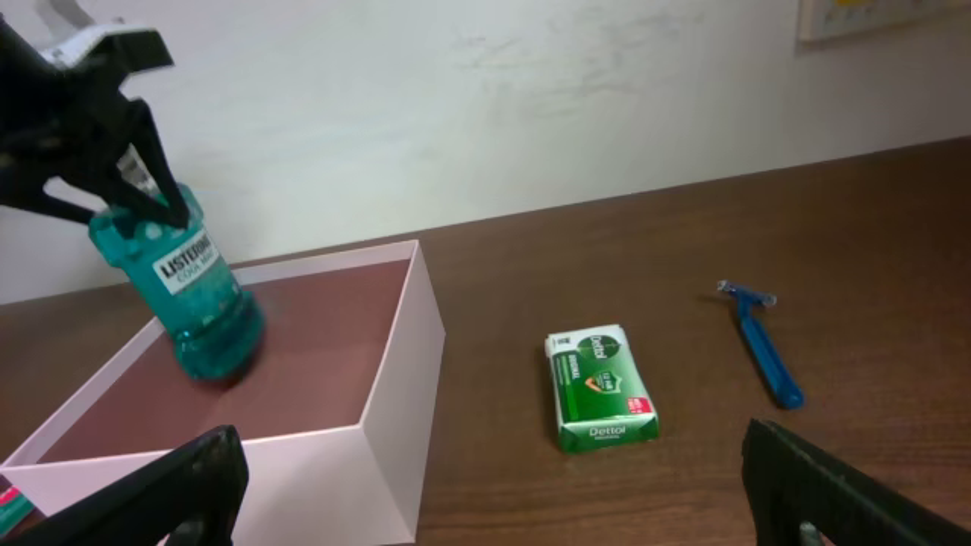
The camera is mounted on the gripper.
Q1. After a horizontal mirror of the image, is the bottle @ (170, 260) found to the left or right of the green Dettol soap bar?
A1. right

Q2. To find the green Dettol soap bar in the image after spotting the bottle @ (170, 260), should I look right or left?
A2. right

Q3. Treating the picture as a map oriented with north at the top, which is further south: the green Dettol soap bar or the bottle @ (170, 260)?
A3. the green Dettol soap bar

